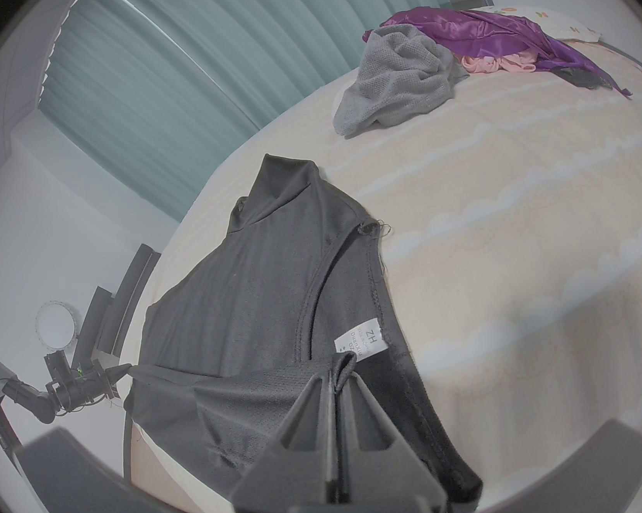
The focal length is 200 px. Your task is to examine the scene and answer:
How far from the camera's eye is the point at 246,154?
736 mm

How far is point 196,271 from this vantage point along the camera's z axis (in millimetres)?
322

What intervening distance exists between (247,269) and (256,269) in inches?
0.78

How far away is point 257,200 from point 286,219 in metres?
0.103

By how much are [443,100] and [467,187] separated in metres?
0.177

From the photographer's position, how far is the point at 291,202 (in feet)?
0.832

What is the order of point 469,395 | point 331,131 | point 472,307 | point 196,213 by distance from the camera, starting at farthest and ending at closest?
1. point 196,213
2. point 331,131
3. point 472,307
4. point 469,395

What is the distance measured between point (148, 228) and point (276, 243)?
8.469 ft

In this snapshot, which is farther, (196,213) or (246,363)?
(196,213)

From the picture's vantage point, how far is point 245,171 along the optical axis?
21.54 inches

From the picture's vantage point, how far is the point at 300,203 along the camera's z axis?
235 mm

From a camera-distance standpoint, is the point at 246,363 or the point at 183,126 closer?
the point at 246,363

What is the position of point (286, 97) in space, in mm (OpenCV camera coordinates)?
(-252, -1129, 1201)

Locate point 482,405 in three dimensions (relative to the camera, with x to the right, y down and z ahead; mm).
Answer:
(75, 69, 61)

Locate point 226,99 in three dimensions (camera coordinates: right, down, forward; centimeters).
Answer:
(-70.5, -116.8, 119.7)

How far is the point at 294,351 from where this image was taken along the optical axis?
0.131m

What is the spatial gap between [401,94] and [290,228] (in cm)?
21.0

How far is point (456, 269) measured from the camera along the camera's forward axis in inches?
4.09

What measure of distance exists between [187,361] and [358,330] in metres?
0.227

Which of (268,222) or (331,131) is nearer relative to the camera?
(268,222)

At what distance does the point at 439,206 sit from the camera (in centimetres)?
13.2

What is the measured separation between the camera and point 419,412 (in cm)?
7.2

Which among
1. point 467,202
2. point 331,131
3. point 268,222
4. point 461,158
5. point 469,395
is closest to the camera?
point 469,395
